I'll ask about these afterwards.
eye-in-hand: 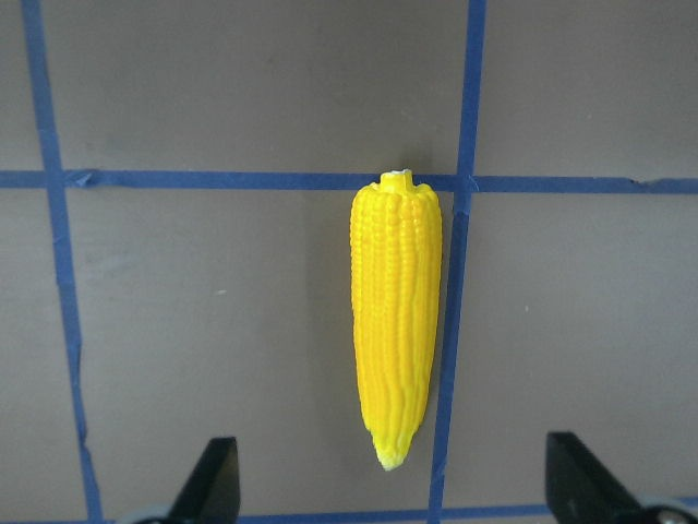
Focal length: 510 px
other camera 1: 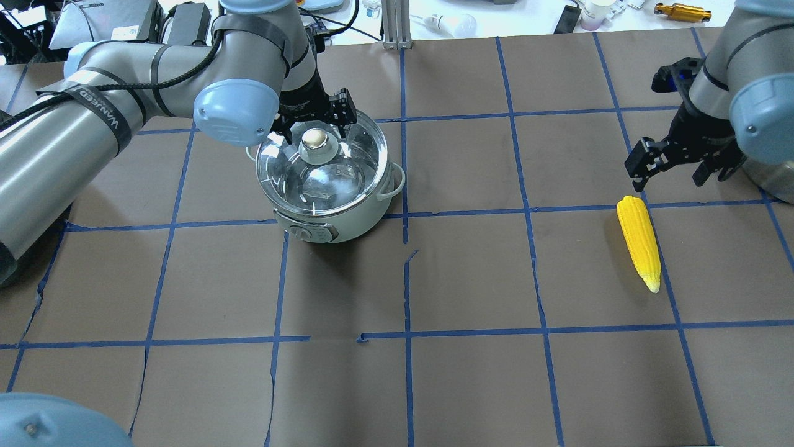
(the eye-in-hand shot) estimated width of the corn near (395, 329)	1.9in.
